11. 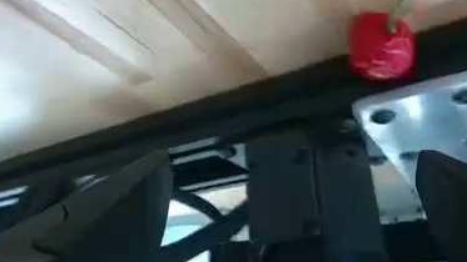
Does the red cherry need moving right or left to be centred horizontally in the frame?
left
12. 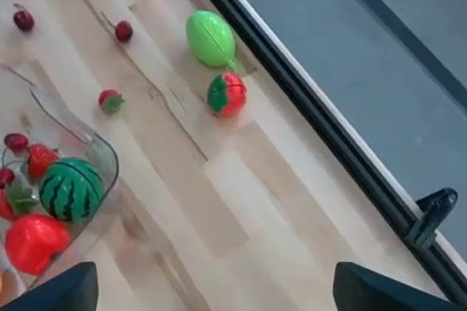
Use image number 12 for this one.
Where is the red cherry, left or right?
left
